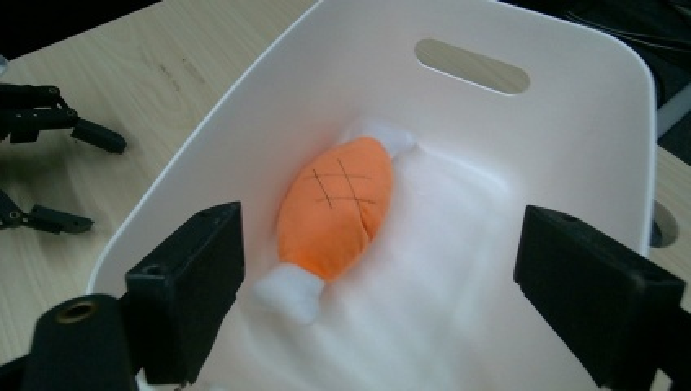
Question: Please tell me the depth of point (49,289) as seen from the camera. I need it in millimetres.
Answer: 280

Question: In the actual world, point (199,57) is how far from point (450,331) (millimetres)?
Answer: 386

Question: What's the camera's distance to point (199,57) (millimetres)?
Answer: 407

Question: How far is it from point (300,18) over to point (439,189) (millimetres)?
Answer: 183

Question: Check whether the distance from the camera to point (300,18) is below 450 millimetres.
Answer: yep

